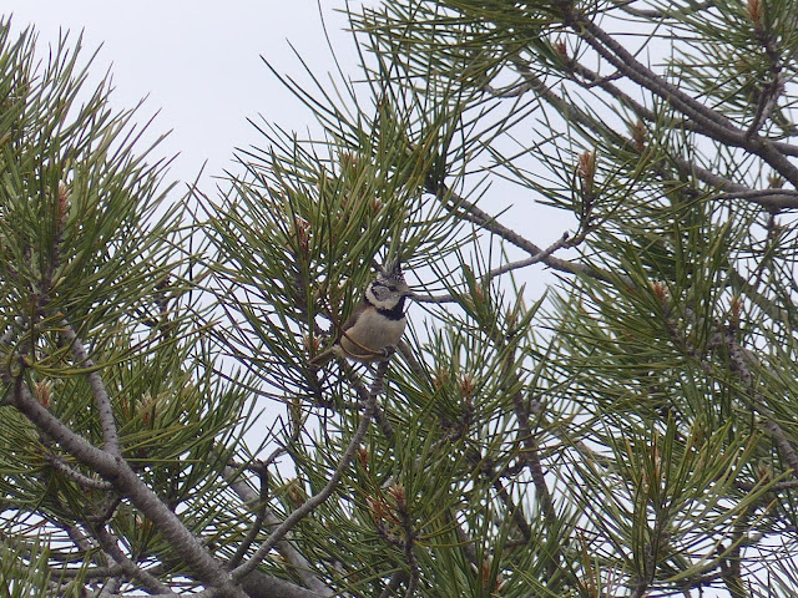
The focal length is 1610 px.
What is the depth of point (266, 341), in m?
1.120
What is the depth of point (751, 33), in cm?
135.4
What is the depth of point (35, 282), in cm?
99.0
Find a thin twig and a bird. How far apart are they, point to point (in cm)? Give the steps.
Thin twig: at (326, 488), depth ≈ 110.9 cm
Bird: at (373, 320), depth ≈ 115.2 cm
Gap in the image plane ≈ 12.0 cm
Depth gap = 115.2 - 110.9 = 4.3 cm
Total distance = √(gap in the image plane² + depth gap²) = √(12.0² + 4.3²) = 12.7 cm
